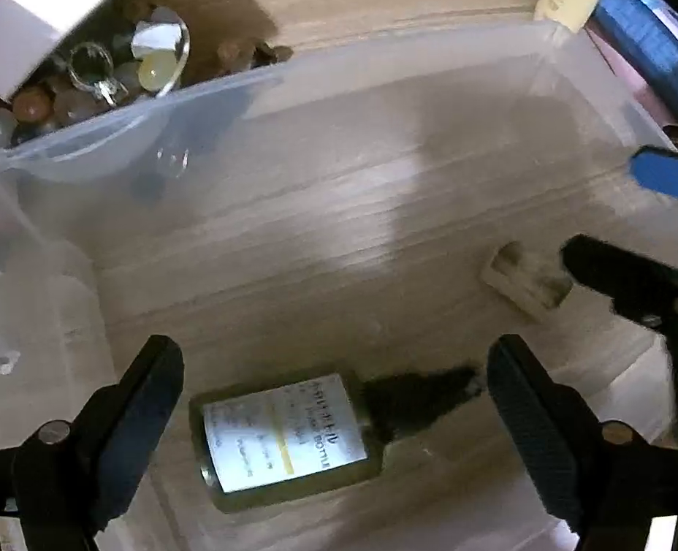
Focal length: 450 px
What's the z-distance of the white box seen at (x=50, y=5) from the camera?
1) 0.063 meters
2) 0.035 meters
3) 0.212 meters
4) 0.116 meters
4) 0.116 meters
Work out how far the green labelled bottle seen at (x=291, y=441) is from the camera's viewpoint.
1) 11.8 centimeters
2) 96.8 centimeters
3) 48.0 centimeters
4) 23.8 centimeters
1) 11.8 centimeters
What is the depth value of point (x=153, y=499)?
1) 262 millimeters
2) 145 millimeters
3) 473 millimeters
2) 145 millimeters
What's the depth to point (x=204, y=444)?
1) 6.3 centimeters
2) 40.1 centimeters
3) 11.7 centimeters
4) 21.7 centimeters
3) 11.7 centimeters
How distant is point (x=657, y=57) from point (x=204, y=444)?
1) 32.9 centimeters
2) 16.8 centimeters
1) 32.9 centimeters
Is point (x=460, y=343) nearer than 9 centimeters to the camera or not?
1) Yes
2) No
2) No
